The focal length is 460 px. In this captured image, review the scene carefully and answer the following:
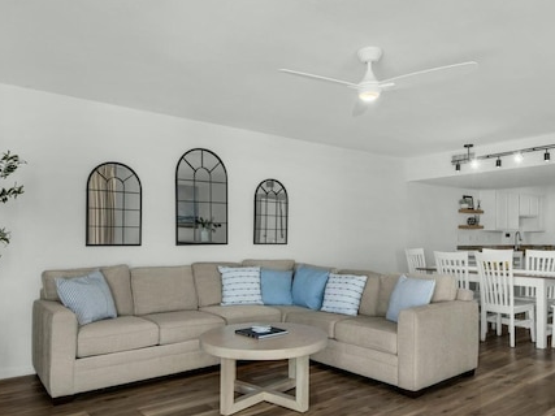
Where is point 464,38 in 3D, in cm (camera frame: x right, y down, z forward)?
(119, -107, 284)

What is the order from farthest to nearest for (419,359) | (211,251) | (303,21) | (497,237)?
(497,237) → (211,251) → (419,359) → (303,21)

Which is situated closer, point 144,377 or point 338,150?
point 144,377

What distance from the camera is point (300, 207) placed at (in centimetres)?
601

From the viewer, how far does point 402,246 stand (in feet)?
23.4

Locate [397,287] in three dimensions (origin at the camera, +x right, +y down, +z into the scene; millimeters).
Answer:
(1056, 705, 3926)

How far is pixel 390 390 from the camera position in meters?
3.50

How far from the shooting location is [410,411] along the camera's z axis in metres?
3.09

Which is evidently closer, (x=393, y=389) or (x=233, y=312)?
(x=393, y=389)

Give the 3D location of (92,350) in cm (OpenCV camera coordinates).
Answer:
(-138, 107, 353)

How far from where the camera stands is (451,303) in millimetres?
3709

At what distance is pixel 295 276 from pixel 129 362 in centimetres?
196

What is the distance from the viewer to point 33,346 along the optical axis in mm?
4078

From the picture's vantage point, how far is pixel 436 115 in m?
4.63

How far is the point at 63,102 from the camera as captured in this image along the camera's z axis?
4.43m

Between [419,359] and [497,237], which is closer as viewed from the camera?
[419,359]

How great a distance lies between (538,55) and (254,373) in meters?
3.35

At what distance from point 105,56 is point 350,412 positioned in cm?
306

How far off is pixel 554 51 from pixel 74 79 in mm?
3685

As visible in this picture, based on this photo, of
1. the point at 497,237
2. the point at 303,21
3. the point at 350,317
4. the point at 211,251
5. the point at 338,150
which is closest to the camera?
the point at 303,21

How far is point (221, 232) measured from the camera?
210 inches

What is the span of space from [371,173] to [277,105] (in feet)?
8.84

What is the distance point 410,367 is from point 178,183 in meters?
3.05
